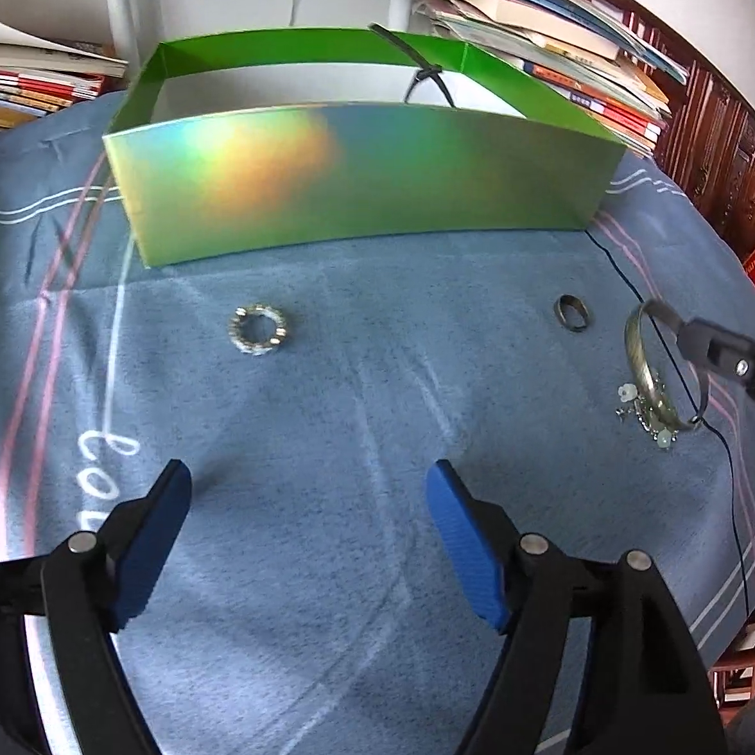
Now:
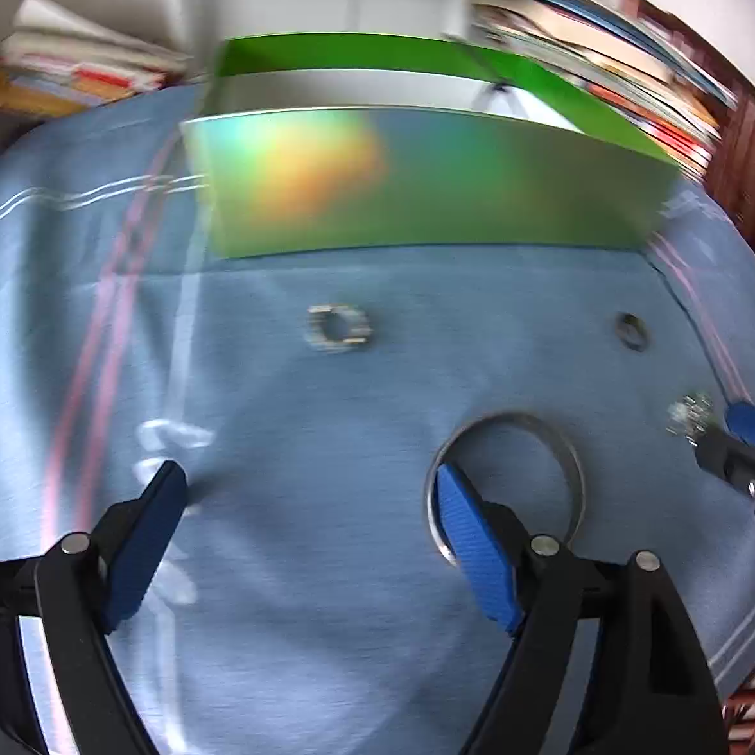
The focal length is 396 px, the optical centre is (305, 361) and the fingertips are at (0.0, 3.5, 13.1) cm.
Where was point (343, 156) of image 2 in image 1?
[274, 156]
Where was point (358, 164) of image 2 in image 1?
[289, 163]
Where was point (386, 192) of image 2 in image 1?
[317, 189]
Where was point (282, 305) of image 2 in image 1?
[205, 311]
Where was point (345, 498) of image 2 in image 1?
[270, 498]
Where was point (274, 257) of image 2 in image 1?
[200, 262]
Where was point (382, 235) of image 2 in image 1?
[311, 233]
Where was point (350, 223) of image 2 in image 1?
[278, 223]
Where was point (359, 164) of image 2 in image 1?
[290, 163]
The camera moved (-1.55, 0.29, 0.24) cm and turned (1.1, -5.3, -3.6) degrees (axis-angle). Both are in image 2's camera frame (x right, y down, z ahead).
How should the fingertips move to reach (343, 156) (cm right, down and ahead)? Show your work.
In image 1: (274, 156)
Lens distortion: too large to triangulate
Estimated depth ≈ 13.8 cm
Right of the camera ≈ 1.5 cm
Down from the camera ≈ -7.9 cm
From the fingertips = (right, down, depth) - fingertips = (1.5, -7.9, 13.8) - (0.0, 3.5, 13.1) = (1.5, -11.4, 0.7) cm
Would the fingertips close on that exact spot? no
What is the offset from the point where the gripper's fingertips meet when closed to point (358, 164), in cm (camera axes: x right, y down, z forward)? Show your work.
In image 1: (289, 163)
Lens distortion: too large to triangulate
Estimated depth ≈ 14.1 cm
Right of the camera ≈ 2.1 cm
Down from the camera ≈ -7.7 cm
From the fingertips = (right, down, depth) - fingertips = (2.1, -7.7, 14.1) - (0.0, 3.5, 13.1) = (2.1, -11.2, 1.0) cm
Would the fingertips close on that exact spot? no
